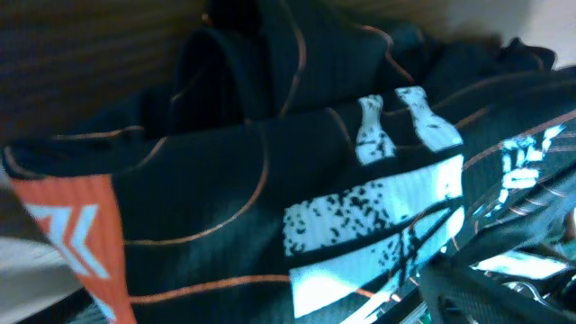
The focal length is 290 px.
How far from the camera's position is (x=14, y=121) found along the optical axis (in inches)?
2.37

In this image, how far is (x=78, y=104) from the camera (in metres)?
0.07

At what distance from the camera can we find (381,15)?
10.1cm

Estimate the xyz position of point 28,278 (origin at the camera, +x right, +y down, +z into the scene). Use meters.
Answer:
(-0.068, 0.030, 0.075)

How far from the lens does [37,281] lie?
77mm

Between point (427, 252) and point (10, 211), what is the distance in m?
0.10

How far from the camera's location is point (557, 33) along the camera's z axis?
0.21m

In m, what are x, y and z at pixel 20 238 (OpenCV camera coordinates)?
(-0.065, 0.018, 0.070)

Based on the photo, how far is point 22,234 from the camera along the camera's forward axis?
6.9 centimetres

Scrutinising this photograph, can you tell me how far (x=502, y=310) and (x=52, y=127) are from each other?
104mm

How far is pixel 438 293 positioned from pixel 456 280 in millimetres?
11

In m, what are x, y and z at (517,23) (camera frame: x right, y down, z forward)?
(0.128, -0.078, 0.162)

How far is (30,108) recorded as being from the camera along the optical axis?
0.06 m

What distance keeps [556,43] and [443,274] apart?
23.8cm

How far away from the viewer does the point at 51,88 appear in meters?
0.06

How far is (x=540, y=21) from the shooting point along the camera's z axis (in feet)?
0.59
